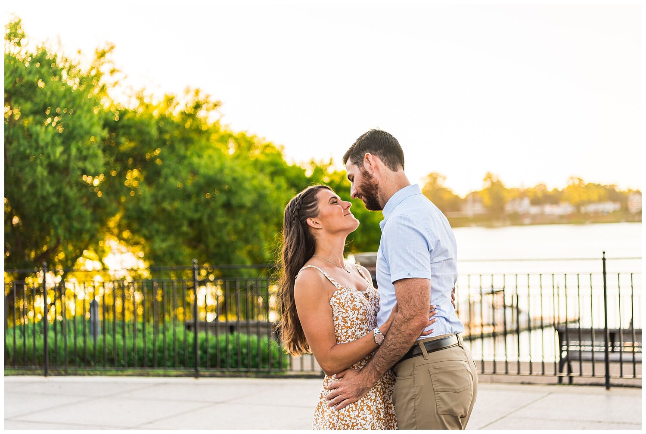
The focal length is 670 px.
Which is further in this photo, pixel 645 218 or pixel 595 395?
pixel 595 395

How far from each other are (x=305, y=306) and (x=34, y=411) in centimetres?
534

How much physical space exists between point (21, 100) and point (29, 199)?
8.68 feet

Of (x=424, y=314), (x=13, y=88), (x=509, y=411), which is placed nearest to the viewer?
(x=424, y=314)

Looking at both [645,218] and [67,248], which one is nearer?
[645,218]

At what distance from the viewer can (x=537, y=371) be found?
10148mm

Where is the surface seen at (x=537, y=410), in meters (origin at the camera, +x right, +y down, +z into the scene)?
(2.13, 1.92, 6.64)

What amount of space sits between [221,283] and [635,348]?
12.8 meters

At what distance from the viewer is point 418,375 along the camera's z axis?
2.64 metres

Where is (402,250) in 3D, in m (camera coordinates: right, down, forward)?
(0.30, 0.13, 2.53)

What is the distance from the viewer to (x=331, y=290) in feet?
9.07

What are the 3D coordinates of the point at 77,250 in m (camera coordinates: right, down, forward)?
(-7.48, 1.03, 20.36)

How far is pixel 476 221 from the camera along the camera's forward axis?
19.2 metres

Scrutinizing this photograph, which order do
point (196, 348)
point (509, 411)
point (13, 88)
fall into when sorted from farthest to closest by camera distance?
point (13, 88) > point (196, 348) > point (509, 411)

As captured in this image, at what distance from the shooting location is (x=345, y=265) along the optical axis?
315 cm

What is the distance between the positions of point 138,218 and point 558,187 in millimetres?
16660

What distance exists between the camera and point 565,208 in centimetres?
2244

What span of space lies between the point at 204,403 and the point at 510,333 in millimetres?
11775

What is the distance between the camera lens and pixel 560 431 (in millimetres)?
5734

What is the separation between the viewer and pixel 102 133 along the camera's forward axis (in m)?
18.8

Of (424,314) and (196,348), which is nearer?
(424,314)

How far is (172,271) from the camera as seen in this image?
896 inches

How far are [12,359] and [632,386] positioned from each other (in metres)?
8.77
